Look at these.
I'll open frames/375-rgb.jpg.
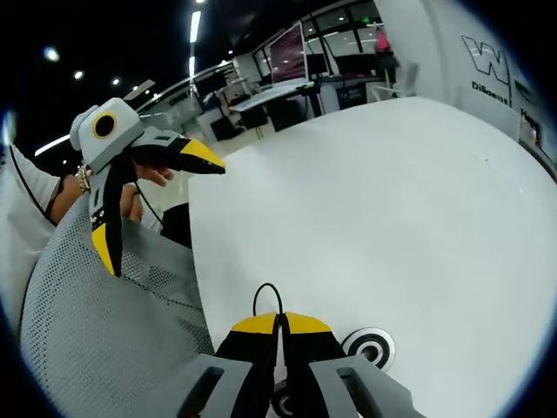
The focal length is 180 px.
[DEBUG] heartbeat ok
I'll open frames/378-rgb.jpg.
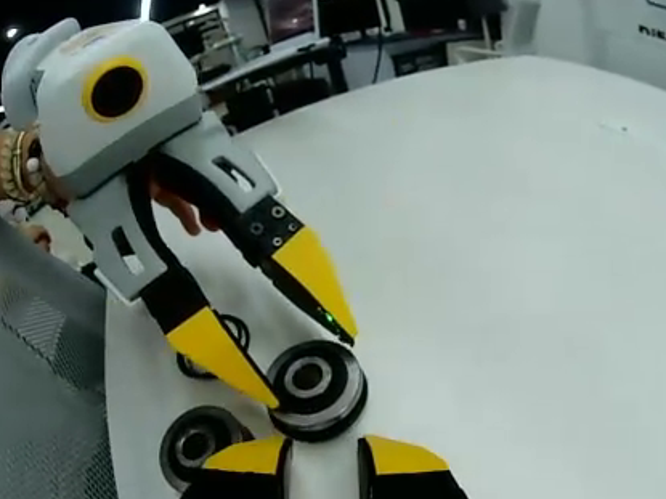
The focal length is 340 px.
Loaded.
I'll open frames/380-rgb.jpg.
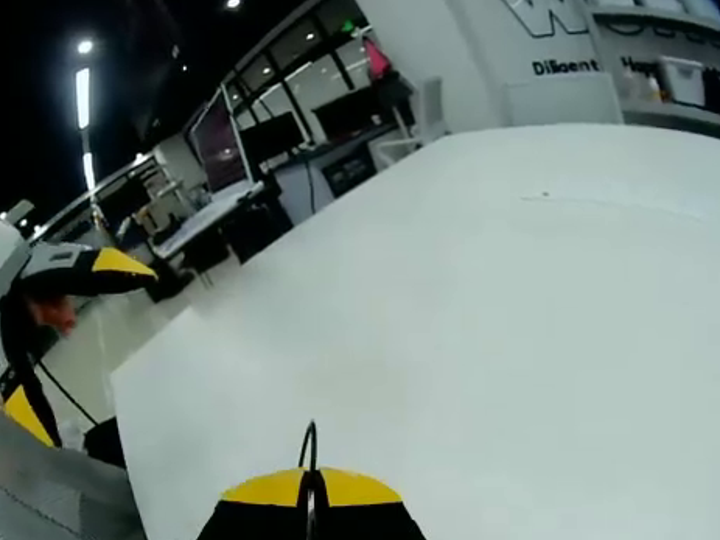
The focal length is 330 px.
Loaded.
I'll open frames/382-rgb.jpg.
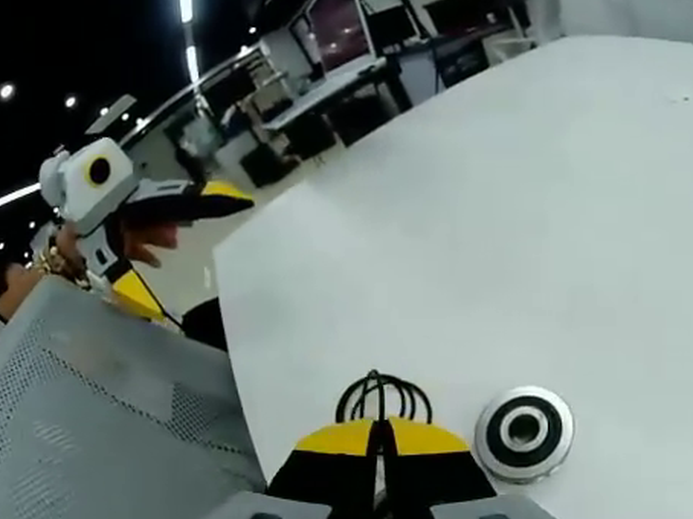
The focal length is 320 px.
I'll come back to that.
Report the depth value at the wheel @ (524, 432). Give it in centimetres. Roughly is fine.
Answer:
about 10 cm
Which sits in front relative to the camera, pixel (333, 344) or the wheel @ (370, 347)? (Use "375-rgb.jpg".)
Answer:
pixel (333, 344)
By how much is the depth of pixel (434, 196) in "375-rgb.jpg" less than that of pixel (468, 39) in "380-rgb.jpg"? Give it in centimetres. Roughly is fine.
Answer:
143 cm
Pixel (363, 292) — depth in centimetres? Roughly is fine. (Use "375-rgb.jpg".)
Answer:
about 15 cm
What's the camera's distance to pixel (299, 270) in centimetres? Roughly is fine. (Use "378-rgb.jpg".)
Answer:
about 13 cm
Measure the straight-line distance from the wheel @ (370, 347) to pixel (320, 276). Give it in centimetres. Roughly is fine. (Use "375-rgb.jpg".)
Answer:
about 9 cm
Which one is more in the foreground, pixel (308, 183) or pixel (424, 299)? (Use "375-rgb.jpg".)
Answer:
pixel (424, 299)
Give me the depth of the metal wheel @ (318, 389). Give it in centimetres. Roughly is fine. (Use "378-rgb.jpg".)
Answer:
about 12 cm
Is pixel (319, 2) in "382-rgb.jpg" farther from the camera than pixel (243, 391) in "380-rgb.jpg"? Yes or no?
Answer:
yes
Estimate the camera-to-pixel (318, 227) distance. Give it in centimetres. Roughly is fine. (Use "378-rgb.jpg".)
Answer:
about 25 cm
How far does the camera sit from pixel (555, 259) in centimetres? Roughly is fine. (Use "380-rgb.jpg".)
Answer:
about 29 cm
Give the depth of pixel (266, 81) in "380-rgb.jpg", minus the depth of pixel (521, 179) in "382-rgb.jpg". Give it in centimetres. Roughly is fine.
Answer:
332 cm
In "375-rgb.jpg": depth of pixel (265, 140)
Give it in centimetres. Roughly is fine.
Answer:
about 46 cm
